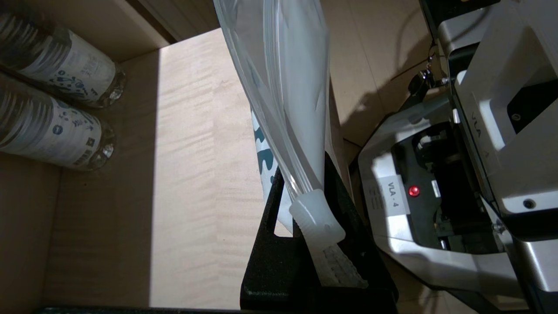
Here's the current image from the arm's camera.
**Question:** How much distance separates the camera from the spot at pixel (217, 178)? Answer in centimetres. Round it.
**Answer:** 29 cm.

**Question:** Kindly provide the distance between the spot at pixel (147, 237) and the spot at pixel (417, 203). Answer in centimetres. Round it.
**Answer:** 61 cm.

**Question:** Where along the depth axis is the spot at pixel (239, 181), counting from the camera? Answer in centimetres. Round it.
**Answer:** 29 cm.

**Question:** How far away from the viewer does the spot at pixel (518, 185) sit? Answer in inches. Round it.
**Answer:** 11 in.

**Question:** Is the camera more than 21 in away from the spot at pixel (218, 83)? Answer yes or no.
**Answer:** No.

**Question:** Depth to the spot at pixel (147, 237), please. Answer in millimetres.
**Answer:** 300 mm.

